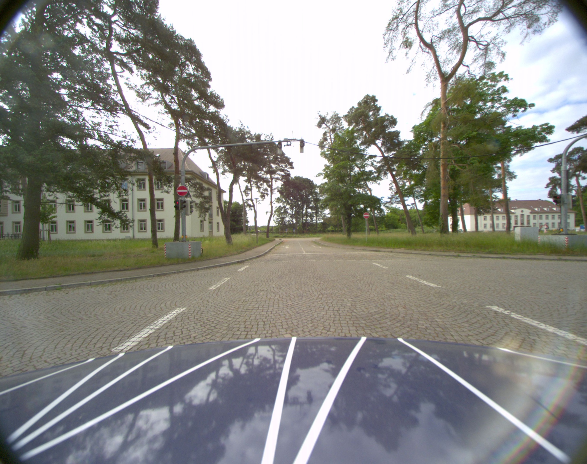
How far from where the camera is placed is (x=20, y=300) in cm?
576

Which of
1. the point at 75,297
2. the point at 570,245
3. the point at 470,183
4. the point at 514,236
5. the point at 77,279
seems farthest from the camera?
the point at 470,183

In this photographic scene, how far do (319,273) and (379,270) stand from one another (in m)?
2.77

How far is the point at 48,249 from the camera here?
14817 mm

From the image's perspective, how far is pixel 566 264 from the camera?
33.6 ft

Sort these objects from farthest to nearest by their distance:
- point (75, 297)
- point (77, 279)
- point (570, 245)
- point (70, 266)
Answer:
point (570, 245) > point (70, 266) > point (77, 279) > point (75, 297)

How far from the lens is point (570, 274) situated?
297 inches

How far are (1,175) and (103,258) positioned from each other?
22.8 feet

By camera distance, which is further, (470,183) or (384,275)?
(470,183)

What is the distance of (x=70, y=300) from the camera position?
18.4ft

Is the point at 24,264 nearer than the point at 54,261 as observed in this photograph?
Yes

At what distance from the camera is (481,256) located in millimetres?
12894

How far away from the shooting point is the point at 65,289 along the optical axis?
21.3 feet

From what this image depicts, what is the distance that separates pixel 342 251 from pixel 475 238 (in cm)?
908

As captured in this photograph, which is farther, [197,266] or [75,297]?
[197,266]

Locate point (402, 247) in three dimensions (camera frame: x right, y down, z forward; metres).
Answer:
(8.72, 1.11, 16.64)

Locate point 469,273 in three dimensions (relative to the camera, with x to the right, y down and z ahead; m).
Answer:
(6.72, 1.51, 7.91)

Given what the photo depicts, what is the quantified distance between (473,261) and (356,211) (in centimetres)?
1411

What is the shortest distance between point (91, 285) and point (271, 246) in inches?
692

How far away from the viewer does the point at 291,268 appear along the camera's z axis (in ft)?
31.1

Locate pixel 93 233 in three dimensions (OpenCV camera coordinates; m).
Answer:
(-33.83, -0.12, 34.62)

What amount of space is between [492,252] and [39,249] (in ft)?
86.8

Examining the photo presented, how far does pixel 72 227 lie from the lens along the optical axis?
34.6 m
